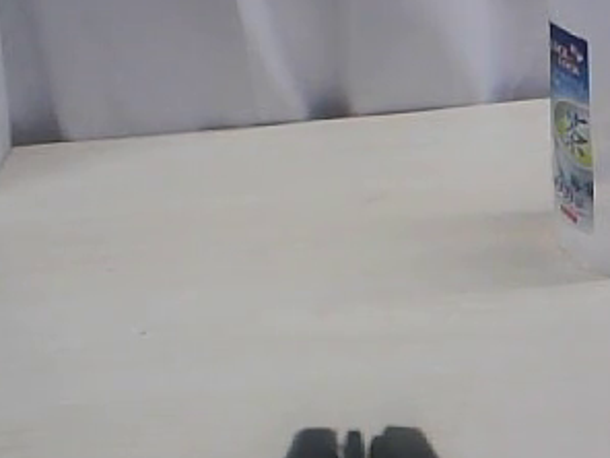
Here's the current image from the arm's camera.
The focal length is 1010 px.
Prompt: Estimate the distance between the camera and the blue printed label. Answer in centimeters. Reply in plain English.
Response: I'd say 46 cm.

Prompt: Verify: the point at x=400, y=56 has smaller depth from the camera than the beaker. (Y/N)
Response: I'd need a view that shows the beaker, and this one doesn't.

